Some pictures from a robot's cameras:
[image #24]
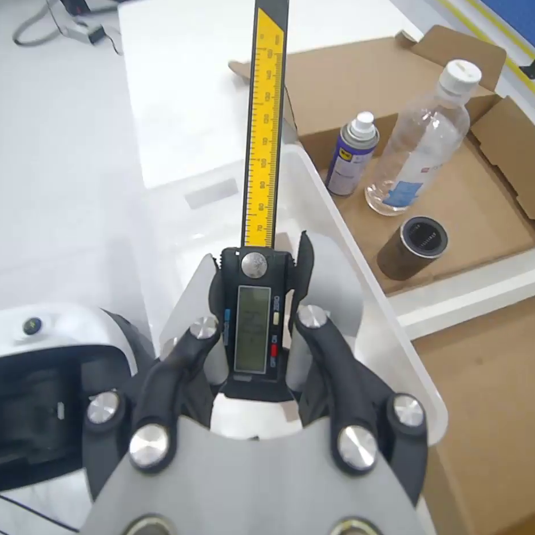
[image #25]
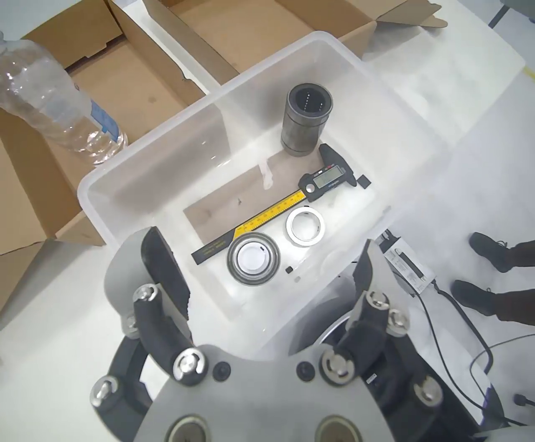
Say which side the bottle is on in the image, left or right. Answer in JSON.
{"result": "left"}
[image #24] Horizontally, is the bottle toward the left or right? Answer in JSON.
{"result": "right"}
